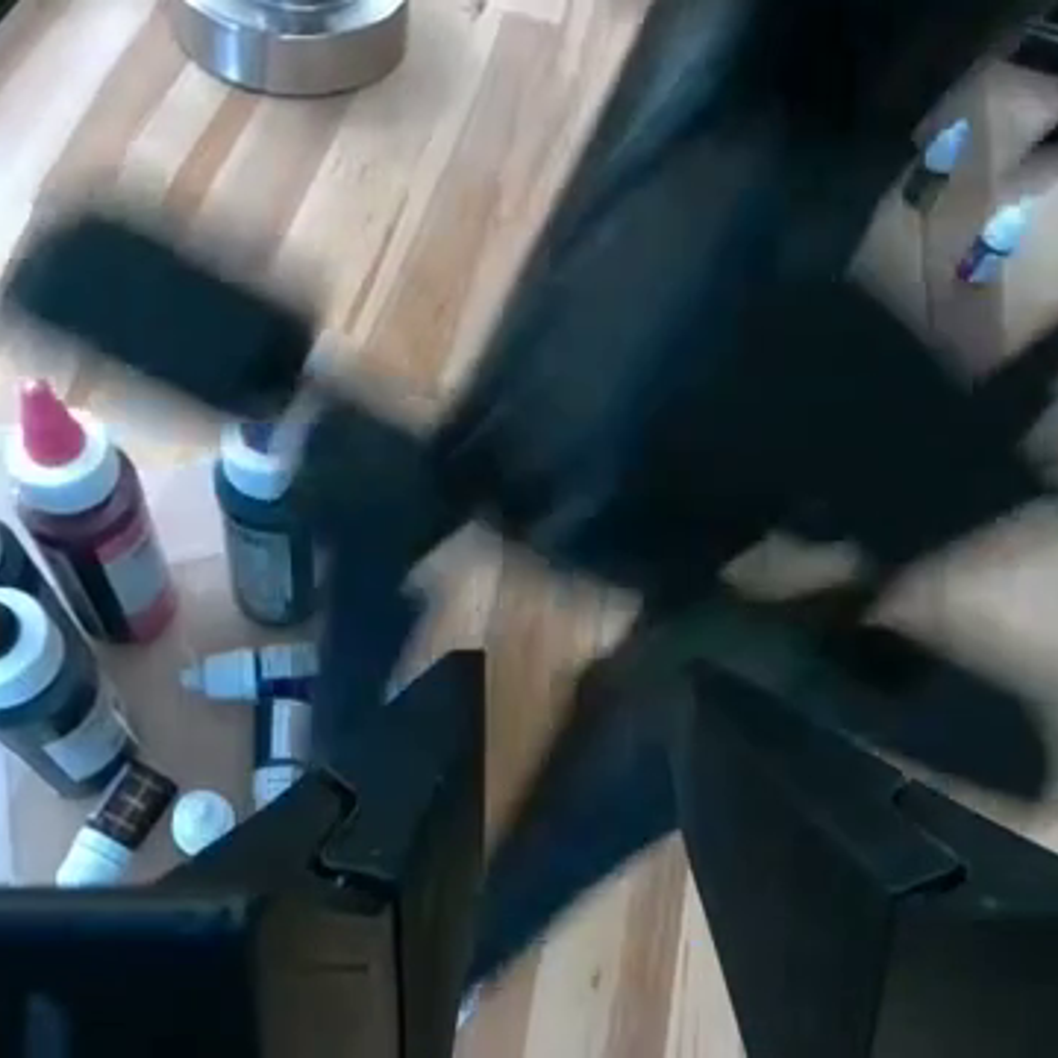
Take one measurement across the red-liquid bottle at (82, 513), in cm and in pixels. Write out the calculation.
True span ≈ 3.2 cm
Edges: (28, 531), (142, 494)
Span in pixels = √((142 - 28)² + (531 - 494)²) = 120 px
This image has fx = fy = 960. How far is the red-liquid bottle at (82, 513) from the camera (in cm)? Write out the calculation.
Distance from the camera = focal length × true span / span in pixels = 960 × 3.2 / 120 = 25.6 cm
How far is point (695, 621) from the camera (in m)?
0.16
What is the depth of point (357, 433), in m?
0.15
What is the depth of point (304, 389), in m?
0.15
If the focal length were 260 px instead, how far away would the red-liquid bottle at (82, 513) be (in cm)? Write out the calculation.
Distance from the camera = focal length × true span / span in pixels = 260 × 3.2 / 120 = 6.9 cm
